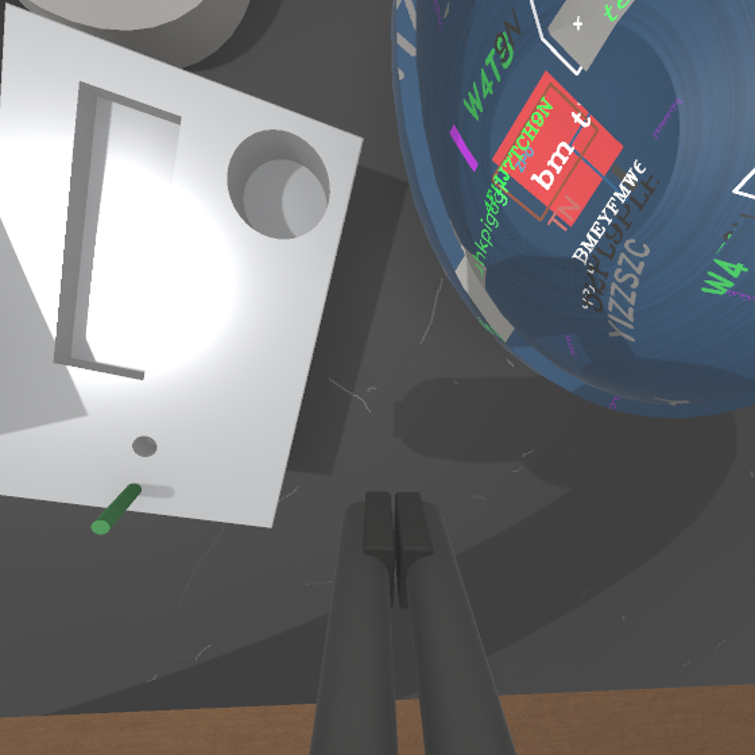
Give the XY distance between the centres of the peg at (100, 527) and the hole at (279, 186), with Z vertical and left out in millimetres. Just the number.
117
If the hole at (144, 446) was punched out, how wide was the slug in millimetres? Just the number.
8
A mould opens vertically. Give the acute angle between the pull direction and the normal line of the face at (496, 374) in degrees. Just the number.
0
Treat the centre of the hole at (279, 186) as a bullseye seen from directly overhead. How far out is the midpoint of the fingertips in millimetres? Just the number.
89
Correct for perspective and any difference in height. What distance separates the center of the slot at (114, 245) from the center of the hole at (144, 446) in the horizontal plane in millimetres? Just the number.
67
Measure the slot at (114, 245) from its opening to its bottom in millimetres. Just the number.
9
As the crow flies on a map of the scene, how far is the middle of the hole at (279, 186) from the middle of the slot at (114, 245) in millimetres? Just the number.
54
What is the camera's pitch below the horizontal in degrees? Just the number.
73
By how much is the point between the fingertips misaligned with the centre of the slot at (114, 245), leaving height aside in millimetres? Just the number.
101
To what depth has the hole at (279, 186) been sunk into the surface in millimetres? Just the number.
27
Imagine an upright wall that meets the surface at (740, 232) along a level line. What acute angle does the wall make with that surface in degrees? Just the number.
45
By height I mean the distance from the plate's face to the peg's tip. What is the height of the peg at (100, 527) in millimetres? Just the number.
21
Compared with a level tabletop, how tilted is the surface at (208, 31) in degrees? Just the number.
90
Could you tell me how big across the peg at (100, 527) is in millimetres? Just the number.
5
